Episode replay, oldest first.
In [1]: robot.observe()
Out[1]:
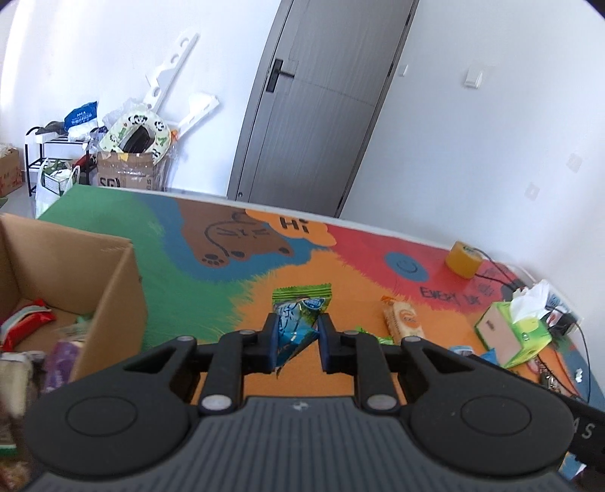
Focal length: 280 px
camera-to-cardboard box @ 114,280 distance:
14 centimeters.
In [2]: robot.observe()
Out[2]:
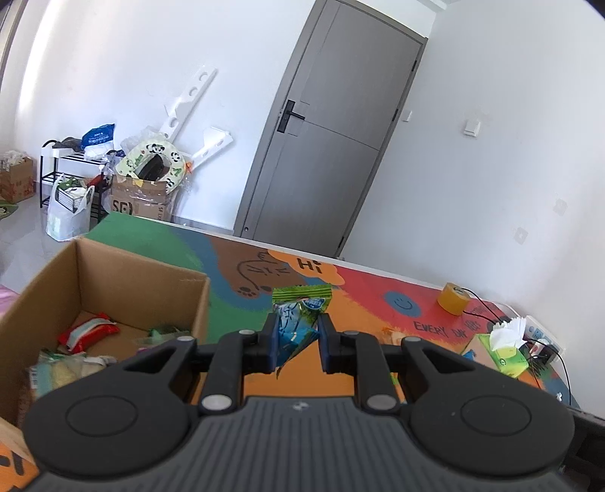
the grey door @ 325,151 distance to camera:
187 centimeters.
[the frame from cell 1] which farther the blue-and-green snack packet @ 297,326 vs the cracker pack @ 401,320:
The cracker pack.
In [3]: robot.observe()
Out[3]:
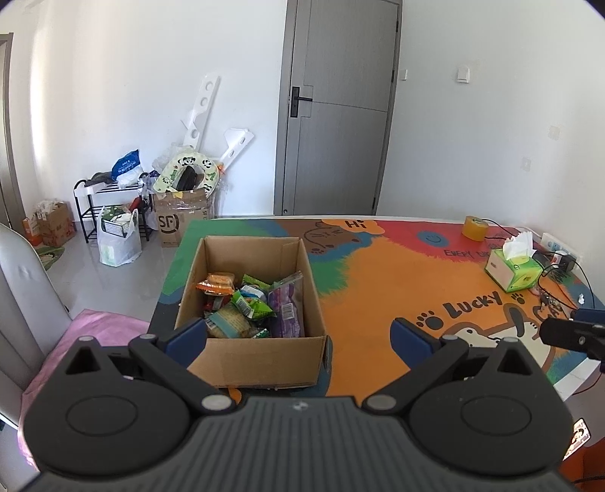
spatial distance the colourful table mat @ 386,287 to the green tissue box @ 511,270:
30 centimeters.
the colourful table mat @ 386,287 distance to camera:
50 centimeters.
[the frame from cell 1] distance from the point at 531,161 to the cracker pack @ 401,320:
85 centimeters.
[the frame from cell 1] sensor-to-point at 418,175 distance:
131 centimeters.
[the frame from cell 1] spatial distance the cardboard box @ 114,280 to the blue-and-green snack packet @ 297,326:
11 centimeters.
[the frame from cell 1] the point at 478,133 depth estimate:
92 centimeters.
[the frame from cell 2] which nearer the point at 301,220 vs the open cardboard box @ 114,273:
The open cardboard box @ 114,273.
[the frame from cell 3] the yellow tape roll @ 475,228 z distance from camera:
71 centimeters.
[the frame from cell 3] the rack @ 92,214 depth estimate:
183 centimeters.
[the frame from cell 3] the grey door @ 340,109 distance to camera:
187 centimeters.
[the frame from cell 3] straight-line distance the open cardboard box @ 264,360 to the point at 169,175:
163 centimeters.
